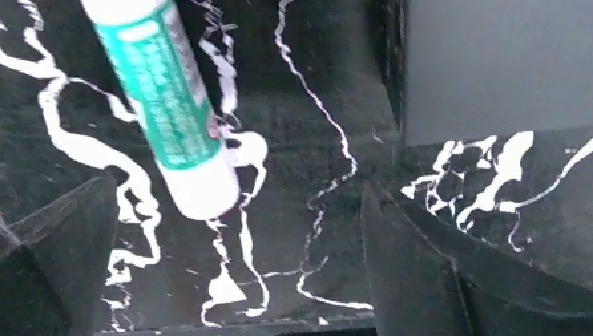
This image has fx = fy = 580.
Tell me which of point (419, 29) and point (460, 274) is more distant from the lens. point (419, 29)
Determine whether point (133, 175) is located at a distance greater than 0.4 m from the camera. no
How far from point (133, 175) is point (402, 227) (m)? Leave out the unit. 0.106
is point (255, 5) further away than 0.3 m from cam no
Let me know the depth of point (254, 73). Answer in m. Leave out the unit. 0.160
